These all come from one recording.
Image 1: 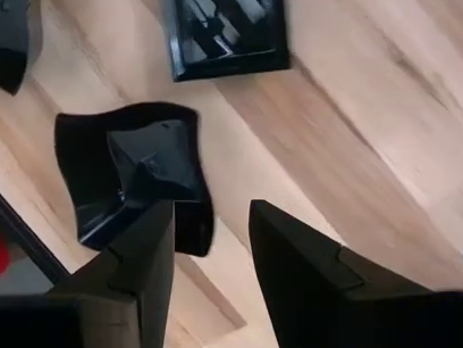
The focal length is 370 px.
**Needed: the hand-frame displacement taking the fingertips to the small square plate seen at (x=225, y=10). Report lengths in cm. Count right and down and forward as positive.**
[+1.2, -5.7, +11.0]

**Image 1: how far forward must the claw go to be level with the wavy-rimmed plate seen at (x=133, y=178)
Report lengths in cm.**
9.9

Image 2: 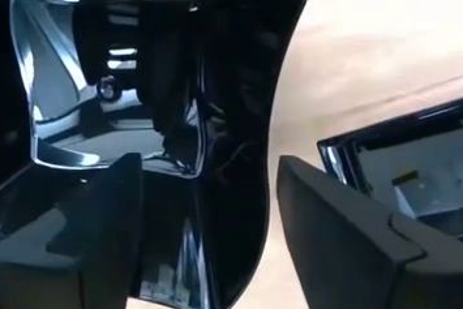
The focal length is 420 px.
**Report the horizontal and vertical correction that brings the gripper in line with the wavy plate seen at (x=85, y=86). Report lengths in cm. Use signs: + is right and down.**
[-3.6, -2.0]

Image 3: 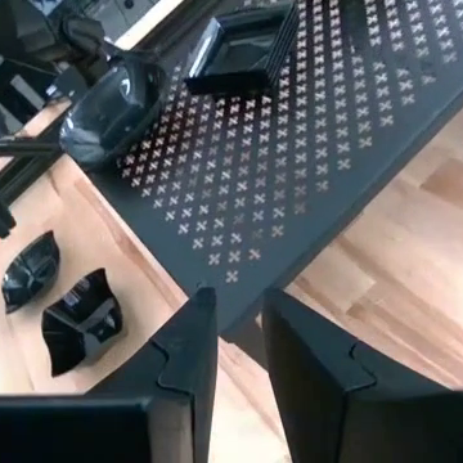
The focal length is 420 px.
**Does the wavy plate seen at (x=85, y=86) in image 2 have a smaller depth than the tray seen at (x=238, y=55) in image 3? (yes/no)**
yes

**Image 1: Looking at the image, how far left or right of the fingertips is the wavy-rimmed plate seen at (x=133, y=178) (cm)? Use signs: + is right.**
-3.9

